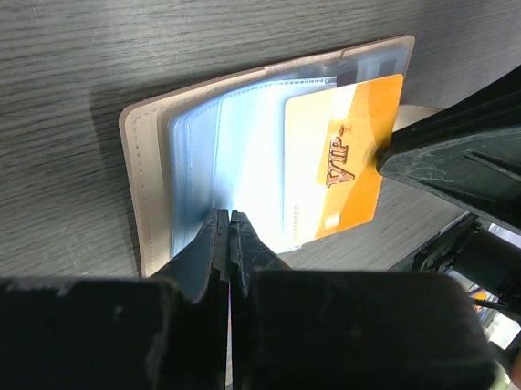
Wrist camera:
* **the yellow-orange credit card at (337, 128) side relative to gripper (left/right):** Right.
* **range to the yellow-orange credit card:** 15.2 cm.
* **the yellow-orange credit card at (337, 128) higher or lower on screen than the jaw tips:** Higher.
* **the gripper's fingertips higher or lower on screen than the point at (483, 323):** Higher.
